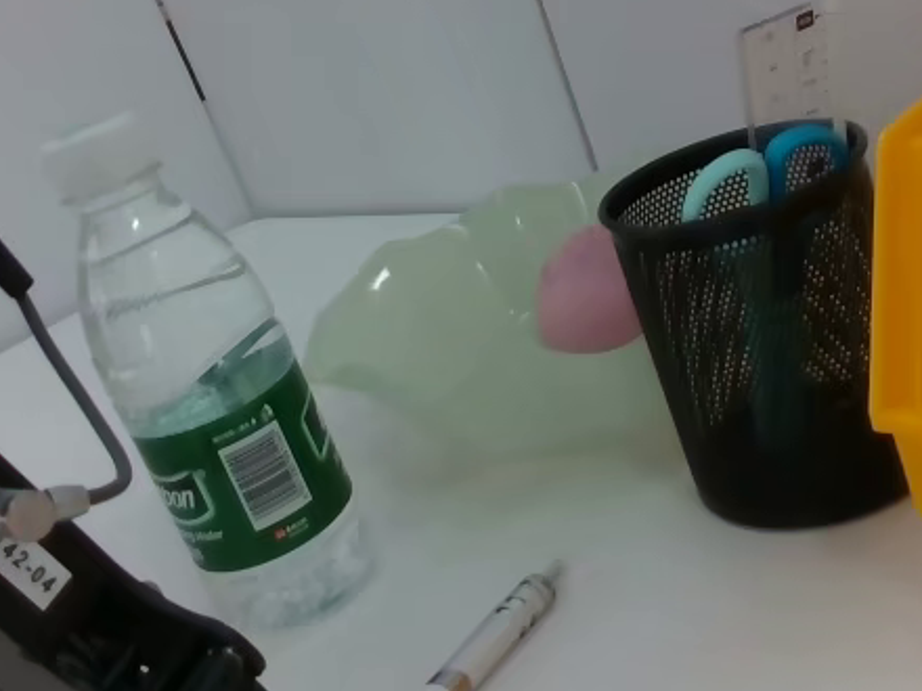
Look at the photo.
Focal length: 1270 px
Figure out the length of the bottle located at (210, 386).
A) 175 millimetres
B) 94 millimetres
C) 50 millimetres
D) 328 millimetres
A
Is the width of the bottle located at (210, 386) above 70 millimetres?
A) No
B) Yes
A
What's the z-distance of the bottle located at (210, 386) from the camera?
A) 67 millimetres
B) 404 millimetres
C) 222 millimetres
D) 122 millimetres
B
Tell me the distance from the viewpoint to the blue-handled scissors located at (780, 147).
A) 140 millimetres
B) 351 millimetres
C) 88 millimetres
D) 221 millimetres
B
I want to know how far the blue-handled scissors located at (780, 147) is from the bottle located at (210, 386).
A) 191 millimetres
B) 417 millimetres
A
